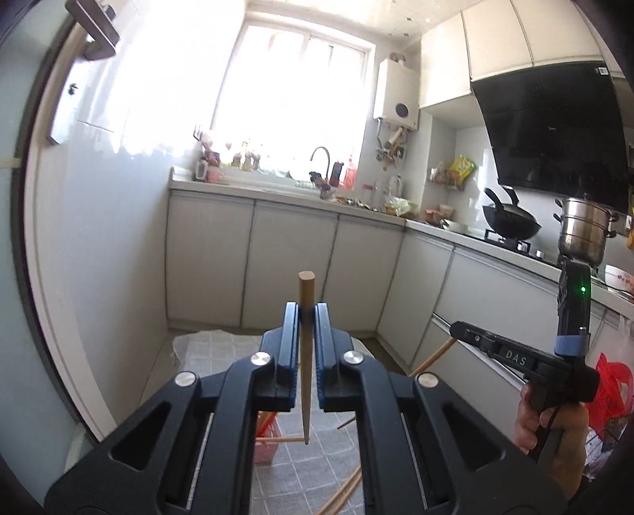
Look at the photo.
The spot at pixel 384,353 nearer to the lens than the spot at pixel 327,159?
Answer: yep
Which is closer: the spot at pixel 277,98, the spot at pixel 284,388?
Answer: the spot at pixel 284,388
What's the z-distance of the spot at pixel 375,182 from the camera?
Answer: 1.608 m
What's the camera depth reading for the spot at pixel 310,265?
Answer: 1.123 m
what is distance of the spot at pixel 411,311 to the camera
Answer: 1.063 m
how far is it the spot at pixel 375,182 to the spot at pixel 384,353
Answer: 1.114 m
